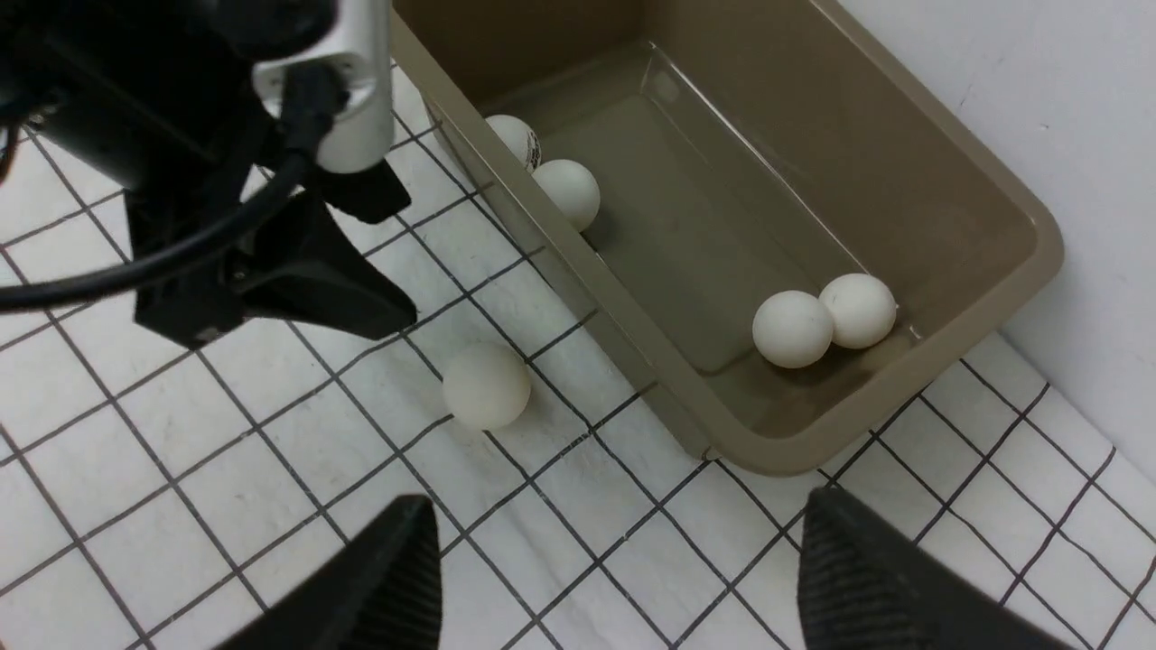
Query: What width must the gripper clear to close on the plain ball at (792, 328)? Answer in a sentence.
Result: The width of the plain ball at (792, 328) is 4.0 cm.
